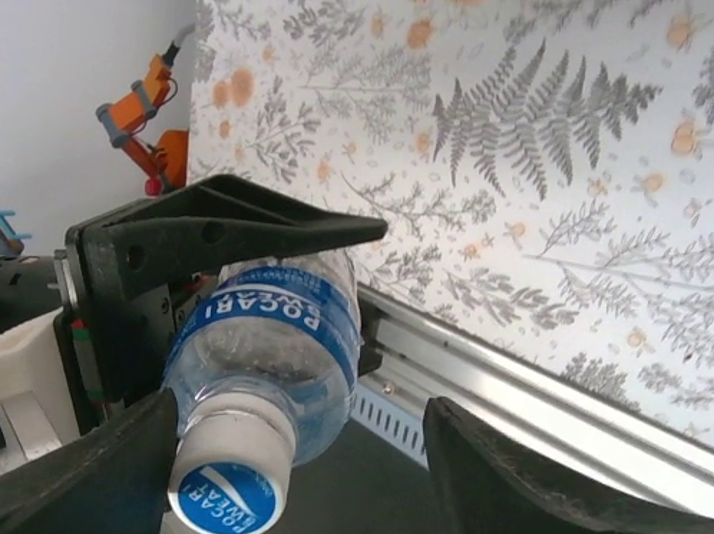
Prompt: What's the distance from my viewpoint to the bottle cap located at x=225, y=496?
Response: 5.4 in.

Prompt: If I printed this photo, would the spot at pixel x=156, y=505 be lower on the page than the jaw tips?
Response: Yes.

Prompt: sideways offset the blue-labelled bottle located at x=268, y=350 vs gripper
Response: 0.4 in to the left.

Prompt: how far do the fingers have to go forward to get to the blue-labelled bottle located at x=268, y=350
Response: 0.8 in.

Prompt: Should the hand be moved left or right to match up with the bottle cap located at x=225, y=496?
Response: Left.

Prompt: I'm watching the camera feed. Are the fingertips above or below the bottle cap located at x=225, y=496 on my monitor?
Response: Above.

